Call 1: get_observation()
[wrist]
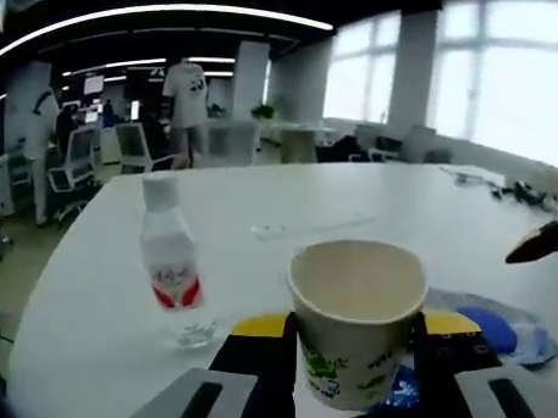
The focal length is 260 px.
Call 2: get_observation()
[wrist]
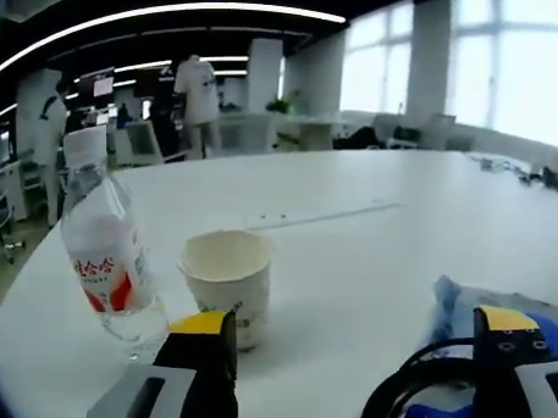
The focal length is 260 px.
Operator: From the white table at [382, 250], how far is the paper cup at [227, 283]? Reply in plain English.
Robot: Straight line: 0.8 feet.
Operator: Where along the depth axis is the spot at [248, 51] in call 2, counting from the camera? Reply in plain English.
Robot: Roughly 16.4 feet.
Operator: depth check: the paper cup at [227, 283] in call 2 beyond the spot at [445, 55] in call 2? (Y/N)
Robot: N
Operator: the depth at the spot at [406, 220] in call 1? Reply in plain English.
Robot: Approximately 1.9 feet.
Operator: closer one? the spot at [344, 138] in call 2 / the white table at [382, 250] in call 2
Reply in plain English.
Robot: The white table at [382, 250] in call 2 is closer.
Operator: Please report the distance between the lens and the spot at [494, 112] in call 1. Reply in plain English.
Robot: Depth: 5.5 feet.
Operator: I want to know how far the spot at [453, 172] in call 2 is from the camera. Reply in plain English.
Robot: It's 2.4 feet away.
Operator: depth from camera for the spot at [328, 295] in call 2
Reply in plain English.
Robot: The camera is 0.8 feet from the spot at [328, 295] in call 2.
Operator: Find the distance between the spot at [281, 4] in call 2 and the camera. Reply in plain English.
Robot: It's 10.1 feet away.
